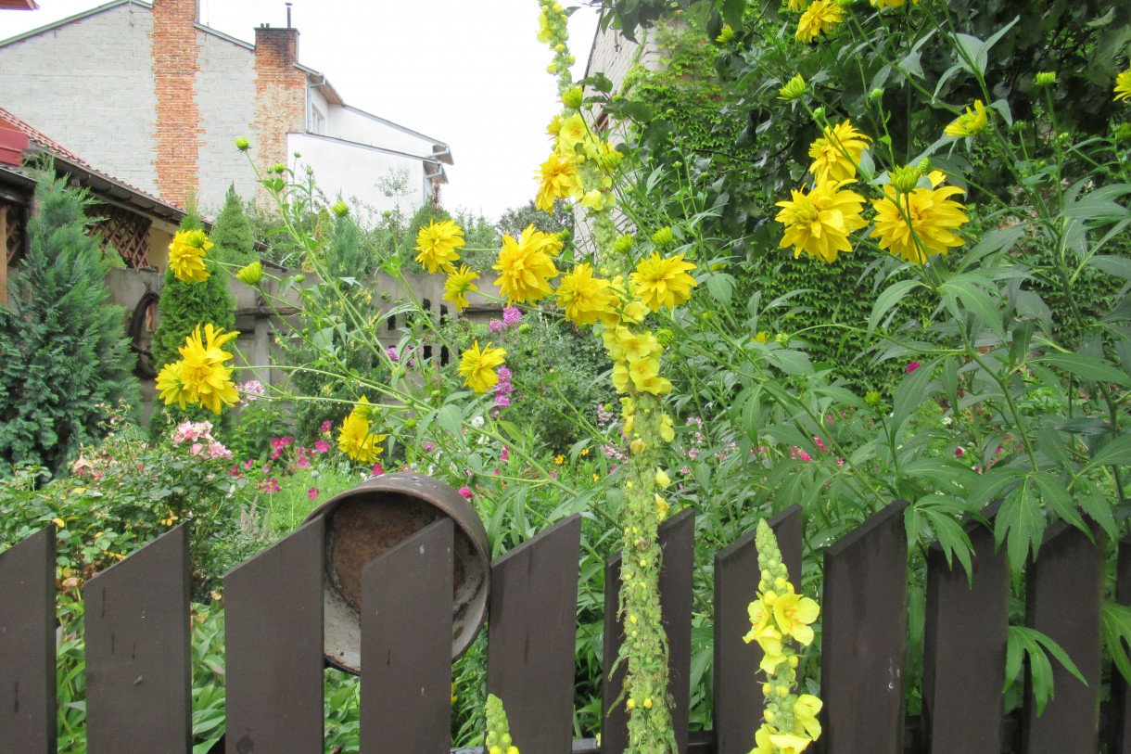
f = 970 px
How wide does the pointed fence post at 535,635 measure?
83 mm.
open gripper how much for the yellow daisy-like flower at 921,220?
82 mm.
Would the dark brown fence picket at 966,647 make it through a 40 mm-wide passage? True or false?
False.
